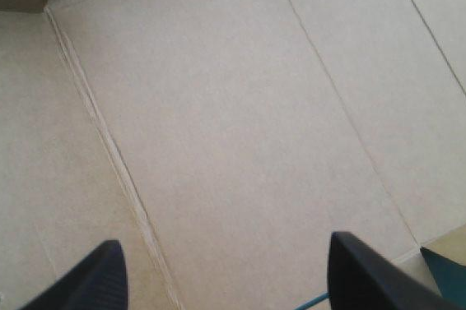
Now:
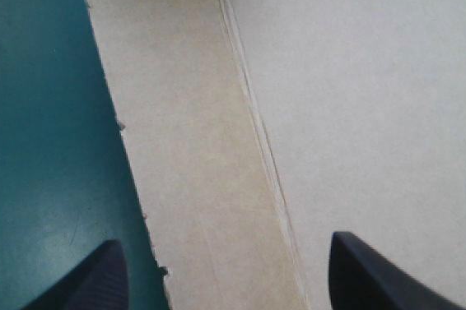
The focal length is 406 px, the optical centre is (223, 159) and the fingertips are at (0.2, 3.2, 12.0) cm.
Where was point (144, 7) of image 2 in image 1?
out of view
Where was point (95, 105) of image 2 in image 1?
out of view
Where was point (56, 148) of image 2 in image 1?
out of view
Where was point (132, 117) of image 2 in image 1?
out of view
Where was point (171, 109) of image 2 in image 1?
out of view
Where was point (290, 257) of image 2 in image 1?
[158, 267]
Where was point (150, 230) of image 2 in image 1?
out of view
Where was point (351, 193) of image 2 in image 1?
[210, 193]
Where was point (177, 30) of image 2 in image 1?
[6, 60]
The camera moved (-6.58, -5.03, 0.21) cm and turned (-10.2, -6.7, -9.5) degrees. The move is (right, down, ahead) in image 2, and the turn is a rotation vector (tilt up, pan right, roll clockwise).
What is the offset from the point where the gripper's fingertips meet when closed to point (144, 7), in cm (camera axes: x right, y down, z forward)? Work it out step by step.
Same point in image 1: out of view, so can't triangulate
Estimated depth ≈ 25.7 cm
Right of the camera ≈ -4.9 cm
Down from the camera ≈ -9.5 cm
From the fingertips = (right, down, depth) − fingertips = (-4.9, -9.5, 25.7) − (0.2, 3.2, 12.0) = (-5.1, -12.7, 13.7) cm
Between the fingers? no
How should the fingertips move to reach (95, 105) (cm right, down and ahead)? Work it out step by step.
Same point in image 1: out of view, so can't triangulate
Estimated depth ≈ 29.5 cm
Right of the camera = (x − centre x) × depth / focal length = (95 − 223) × 29.5 / 406 = -9.3 cm
Down from the camera = (y − centre y) × depth / focal length = (105 − 159) × 29.5 / 406 = -3.9 cm
From the fingertips = (right, down, depth) − fingertips = (-9.3, -3.9, 29.5) − (0.2, 3.2, 12.0) = (-9.5, -7.1, 17.5) cm
Between the fingers? no
